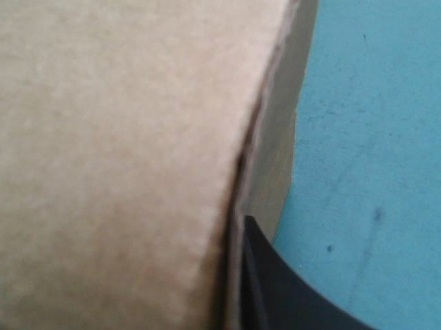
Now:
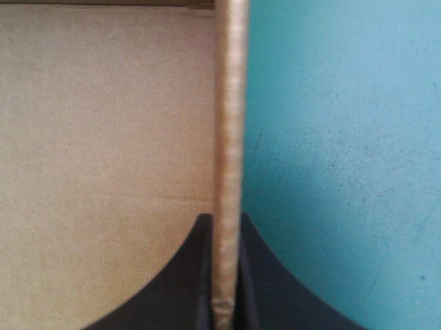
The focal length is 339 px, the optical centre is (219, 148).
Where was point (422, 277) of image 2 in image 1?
[332, 249]
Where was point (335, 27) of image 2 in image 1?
out of view
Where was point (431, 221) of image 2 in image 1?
[348, 180]
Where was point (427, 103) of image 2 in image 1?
[356, 52]
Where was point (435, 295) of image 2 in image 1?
[347, 273]
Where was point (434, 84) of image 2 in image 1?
[365, 33]
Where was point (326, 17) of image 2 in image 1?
out of view
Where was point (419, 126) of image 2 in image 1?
[344, 74]
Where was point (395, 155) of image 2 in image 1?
[315, 103]
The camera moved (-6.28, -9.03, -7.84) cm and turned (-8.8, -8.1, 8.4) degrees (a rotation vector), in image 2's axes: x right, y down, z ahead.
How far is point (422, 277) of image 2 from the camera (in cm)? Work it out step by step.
In image 1: (332, 249)
Lens distortion: small
Corrected for the turn = (332, 249) rotated by (8.8, 8.1, -8.4) degrees = (394, 177)
Disparity in y = 177 - 277 = -100 px
Pixels from centre = 177 - 148 = 29 px
Depth = (focal length * move down - pixels from centre * move ahead) / disparity = (339 * (-9.03) - 29 * (-7.84)) / (-100) = (-3061.17 - (-227.36)) / (-100) = -2833.81 / (-100) = 28.3 cm
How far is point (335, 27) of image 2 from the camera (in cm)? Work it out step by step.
In image 1: out of view, so can't triangulate
Depth ≈ 35.6 cm
